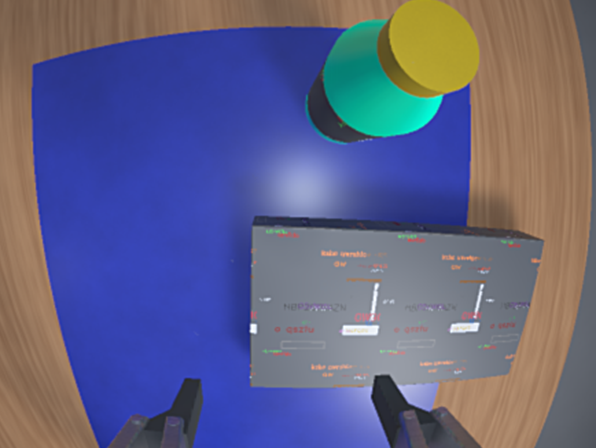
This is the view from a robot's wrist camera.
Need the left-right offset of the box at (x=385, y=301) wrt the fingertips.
Right: 6.9 cm.

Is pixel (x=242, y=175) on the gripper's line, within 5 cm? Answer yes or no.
No.

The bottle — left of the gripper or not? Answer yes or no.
No.

